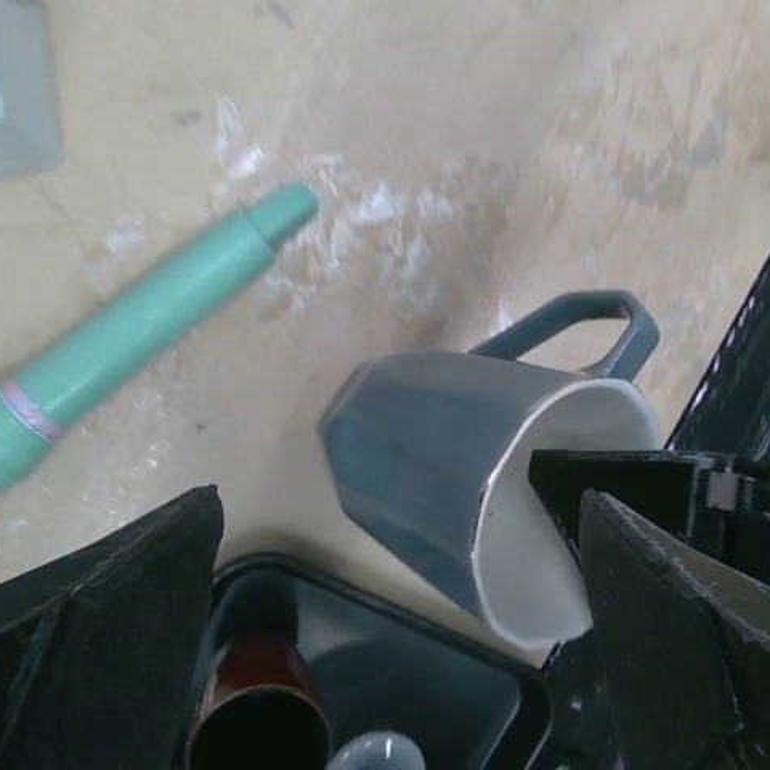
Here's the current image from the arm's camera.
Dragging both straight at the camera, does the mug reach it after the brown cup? no
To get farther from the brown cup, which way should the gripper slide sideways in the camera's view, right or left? right
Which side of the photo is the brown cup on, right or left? left
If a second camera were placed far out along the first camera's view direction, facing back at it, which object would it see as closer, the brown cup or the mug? the brown cup
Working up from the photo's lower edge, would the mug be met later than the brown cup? yes
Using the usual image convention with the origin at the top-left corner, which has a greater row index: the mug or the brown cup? the brown cup
